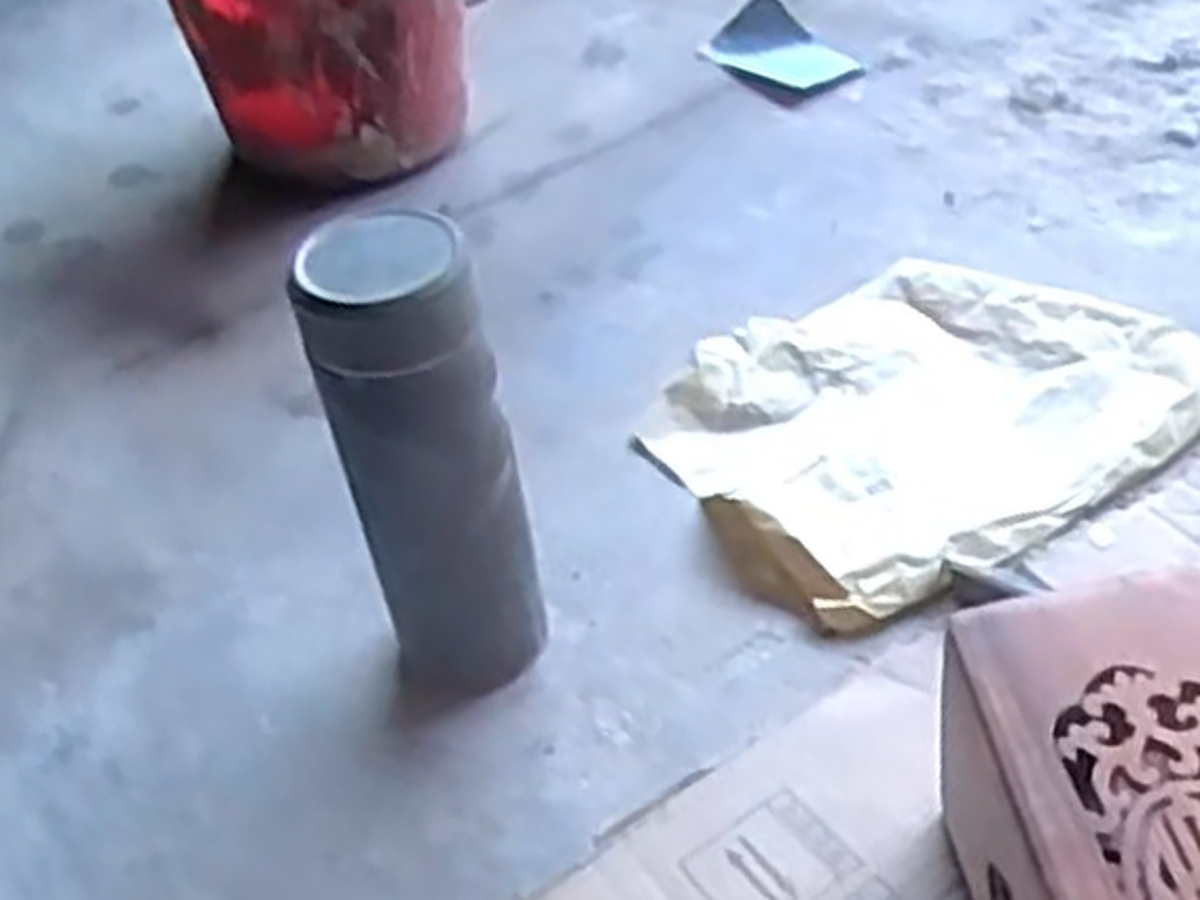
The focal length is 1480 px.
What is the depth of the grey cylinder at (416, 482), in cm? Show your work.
Edges: (363, 215), (484, 693)
Real size ≈ 20.6 cm
Size in the image = √((484 - 363)² + (693 - 215)²) = 493 px
Depth = focal length × real size / size in the image = 1480 × 20.6 / 493 = 61.8 cm
